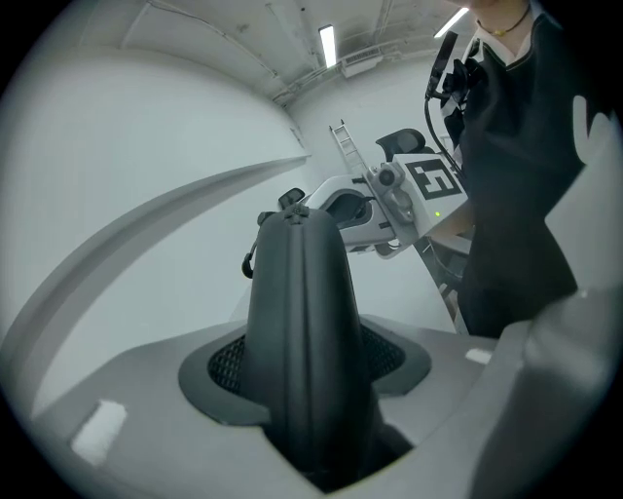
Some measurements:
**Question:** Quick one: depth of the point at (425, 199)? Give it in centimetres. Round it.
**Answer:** 12 cm

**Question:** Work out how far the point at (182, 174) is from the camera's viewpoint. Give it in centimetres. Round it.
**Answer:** 62 cm

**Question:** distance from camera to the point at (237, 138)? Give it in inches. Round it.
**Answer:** 45 in

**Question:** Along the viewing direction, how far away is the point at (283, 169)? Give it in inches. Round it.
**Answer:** 81 in

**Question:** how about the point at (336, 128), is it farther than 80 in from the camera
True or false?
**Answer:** True

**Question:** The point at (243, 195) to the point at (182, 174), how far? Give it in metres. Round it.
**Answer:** 0.61 m

